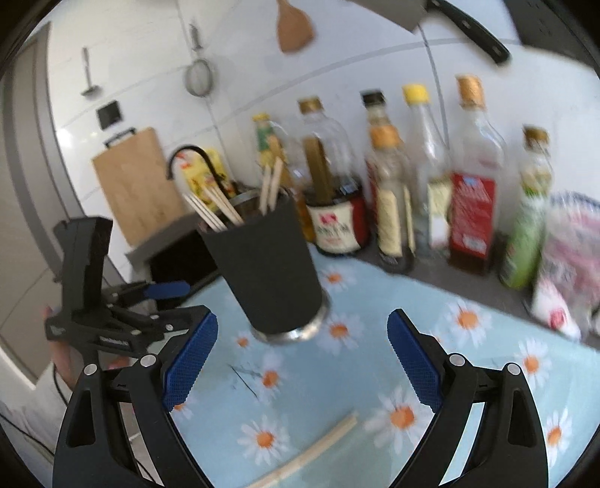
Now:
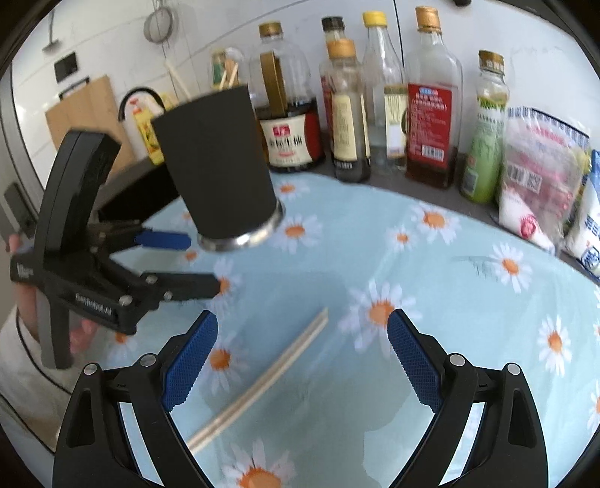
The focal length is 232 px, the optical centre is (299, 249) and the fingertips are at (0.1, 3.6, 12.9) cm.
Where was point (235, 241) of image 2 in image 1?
[284, 335]
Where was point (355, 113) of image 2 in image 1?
[399, 204]
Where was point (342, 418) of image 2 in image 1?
out of view
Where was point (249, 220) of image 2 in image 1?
[297, 314]
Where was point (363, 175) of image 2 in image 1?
[407, 264]
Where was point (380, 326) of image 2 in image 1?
[398, 428]
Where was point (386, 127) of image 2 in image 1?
[430, 217]
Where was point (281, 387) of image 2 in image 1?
[311, 467]
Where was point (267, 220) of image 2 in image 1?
[314, 316]
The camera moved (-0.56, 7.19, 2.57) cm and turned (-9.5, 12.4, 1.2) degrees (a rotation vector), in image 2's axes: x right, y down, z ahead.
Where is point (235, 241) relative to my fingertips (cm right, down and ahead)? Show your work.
Match in image 1: (284, 335)
Lens distortion: too large to triangulate
Depth by eye ~ 24.8 cm
Right of the camera ~ -7.1 cm
Down from the camera ~ -0.9 cm
From the fingertips = (right, down, depth) - fingertips = (-7.1, -0.9, 24.8) - (0.1, 3.6, 12.9) = (-7.2, -4.5, 11.9) cm
Between the fingers? no
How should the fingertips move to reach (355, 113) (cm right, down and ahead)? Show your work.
Match in image 1: (399, 204)
Lens distortion: too large to triangulate
Depth by eye ~ 24.3 cm
Right of the camera ~ 6.8 cm
Down from the camera ~ -16.6 cm
From the fingertips = (right, down, depth) - fingertips = (6.8, -16.6, 24.3) - (0.1, 3.6, 12.9) = (6.7, -20.2, 11.4) cm
Between the fingers? no
